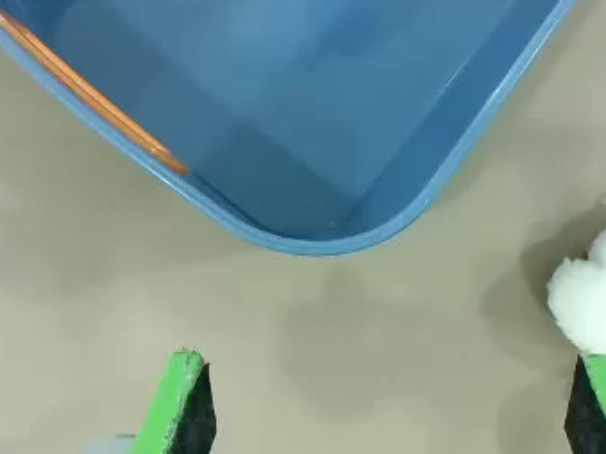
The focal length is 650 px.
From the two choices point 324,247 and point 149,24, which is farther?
point 149,24

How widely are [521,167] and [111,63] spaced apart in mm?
177

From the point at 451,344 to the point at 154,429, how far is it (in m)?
0.167

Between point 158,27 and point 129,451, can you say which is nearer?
point 129,451

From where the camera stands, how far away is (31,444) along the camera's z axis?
24.3 centimetres

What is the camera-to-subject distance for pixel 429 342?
25.4 centimetres

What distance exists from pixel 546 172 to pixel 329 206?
3.74 inches

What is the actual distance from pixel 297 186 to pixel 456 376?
0.328 ft

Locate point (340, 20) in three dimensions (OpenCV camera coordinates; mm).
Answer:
(15, -86, 259)

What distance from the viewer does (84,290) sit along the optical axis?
0.819 feet

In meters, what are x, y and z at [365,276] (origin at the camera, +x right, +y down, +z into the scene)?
(0.025, 0.020, 0.255)

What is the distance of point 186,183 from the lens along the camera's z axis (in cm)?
17.3

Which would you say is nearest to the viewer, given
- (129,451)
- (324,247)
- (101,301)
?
(129,451)

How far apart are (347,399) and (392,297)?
4.5cm

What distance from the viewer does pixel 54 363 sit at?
246 millimetres

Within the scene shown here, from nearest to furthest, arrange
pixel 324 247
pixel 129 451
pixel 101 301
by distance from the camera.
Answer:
1. pixel 129 451
2. pixel 324 247
3. pixel 101 301

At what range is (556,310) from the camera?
24.3 centimetres

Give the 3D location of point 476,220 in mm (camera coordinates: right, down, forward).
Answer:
(71, -2, 259)

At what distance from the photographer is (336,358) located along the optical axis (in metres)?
0.252

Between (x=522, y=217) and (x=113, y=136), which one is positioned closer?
(x=113, y=136)

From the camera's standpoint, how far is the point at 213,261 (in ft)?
0.831

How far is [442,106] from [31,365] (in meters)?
0.196

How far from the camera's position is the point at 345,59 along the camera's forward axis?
0.258 metres
